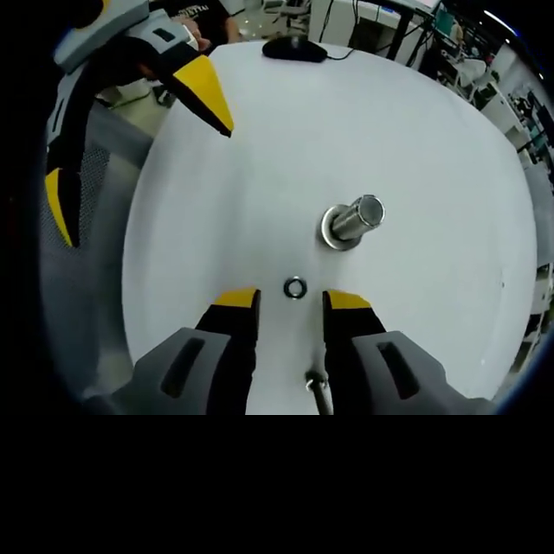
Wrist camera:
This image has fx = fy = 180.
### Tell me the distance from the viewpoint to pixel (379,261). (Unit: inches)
5.7 inches

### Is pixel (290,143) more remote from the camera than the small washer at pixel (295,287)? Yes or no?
Yes

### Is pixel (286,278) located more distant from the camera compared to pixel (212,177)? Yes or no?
No

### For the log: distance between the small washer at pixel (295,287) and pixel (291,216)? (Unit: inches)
2.3 inches

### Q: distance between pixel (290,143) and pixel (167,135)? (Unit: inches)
6.2 inches

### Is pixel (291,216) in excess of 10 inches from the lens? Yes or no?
No

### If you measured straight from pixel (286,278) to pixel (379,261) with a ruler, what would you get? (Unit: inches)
3.3 inches

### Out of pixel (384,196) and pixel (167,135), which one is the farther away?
Pixel (167,135)

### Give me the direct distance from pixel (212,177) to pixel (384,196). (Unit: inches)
6.7 inches

